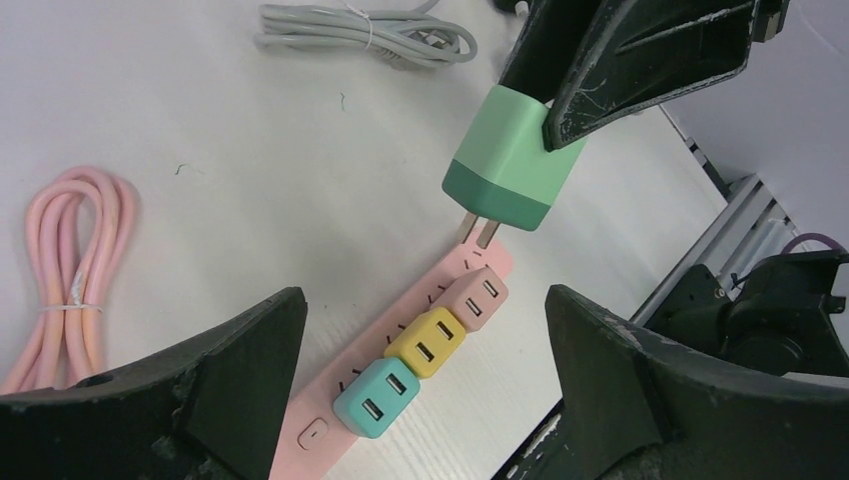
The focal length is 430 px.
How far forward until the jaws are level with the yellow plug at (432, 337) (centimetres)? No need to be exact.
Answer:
4 cm more.
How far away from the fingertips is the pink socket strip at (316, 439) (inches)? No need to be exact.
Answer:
6 in in a straight line.
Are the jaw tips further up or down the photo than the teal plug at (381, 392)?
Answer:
In the photo, the jaw tips appear further up.
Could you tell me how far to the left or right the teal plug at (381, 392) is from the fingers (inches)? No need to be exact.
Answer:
Something like 1 in left.
